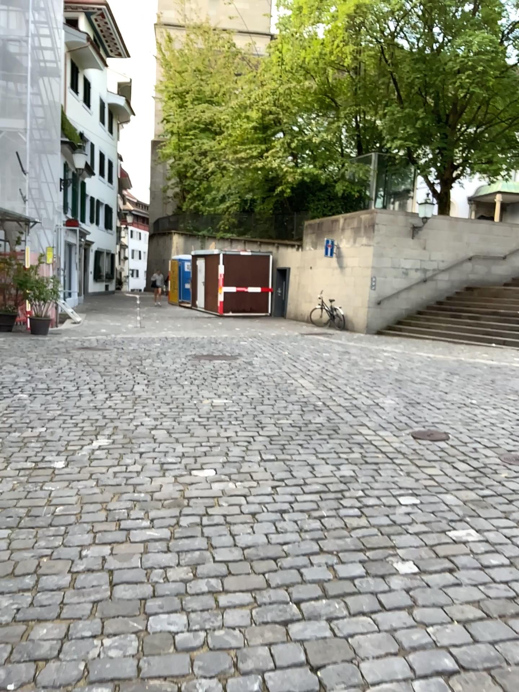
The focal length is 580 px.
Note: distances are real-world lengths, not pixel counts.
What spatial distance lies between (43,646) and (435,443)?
3354 mm

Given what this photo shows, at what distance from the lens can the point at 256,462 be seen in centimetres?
407

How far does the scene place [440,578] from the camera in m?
2.52

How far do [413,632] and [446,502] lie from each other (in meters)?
1.33

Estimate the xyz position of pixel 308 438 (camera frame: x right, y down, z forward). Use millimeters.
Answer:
(386, 763, 4707)

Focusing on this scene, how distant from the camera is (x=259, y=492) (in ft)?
11.5

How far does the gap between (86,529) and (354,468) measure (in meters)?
1.85

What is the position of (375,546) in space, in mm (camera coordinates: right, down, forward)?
(559, 981, 2814)

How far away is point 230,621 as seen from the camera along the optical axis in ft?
7.23

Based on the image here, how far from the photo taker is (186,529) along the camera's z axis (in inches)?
117

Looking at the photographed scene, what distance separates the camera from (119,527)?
2984 mm

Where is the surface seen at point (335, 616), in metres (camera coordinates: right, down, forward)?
(0.29, 1.05, 2.24)

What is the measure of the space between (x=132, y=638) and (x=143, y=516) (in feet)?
3.41

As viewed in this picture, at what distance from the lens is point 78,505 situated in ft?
10.6

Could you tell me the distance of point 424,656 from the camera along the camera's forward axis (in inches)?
79.4

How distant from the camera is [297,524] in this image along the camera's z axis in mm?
3061
